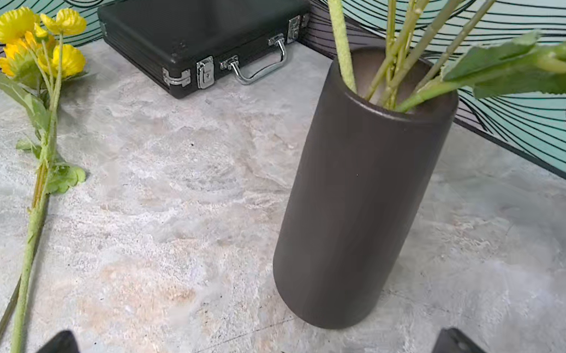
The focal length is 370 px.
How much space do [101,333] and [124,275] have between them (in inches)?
2.00

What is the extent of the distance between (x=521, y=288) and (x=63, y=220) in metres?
0.473

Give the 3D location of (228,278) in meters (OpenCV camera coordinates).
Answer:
(-0.054, 0.090, 0.359)

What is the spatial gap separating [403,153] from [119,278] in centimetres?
27.6

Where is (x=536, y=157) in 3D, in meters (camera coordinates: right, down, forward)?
(0.350, -0.028, 0.549)

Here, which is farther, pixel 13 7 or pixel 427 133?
pixel 13 7

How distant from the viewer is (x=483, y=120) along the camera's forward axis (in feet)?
1.870

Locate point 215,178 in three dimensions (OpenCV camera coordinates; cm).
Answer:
(-8.2, 0.1, 43.9)

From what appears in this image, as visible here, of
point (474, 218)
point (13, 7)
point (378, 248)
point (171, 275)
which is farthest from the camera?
point (13, 7)

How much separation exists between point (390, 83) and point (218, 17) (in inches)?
17.42

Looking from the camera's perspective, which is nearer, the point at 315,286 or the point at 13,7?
the point at 315,286

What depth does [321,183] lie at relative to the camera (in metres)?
0.248

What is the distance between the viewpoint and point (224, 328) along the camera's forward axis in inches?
12.99

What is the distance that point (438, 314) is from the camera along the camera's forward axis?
14.58 inches

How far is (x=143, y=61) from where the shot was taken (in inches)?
20.63

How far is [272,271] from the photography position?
372 mm

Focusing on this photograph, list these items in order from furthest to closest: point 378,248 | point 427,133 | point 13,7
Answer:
1. point 13,7
2. point 378,248
3. point 427,133

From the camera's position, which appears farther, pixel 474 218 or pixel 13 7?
pixel 13 7

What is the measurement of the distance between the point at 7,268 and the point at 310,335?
0.286m

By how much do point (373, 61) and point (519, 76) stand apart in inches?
3.82

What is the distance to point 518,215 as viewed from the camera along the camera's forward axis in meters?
0.470

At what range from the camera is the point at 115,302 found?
0.328 metres

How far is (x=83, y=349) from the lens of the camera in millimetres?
299
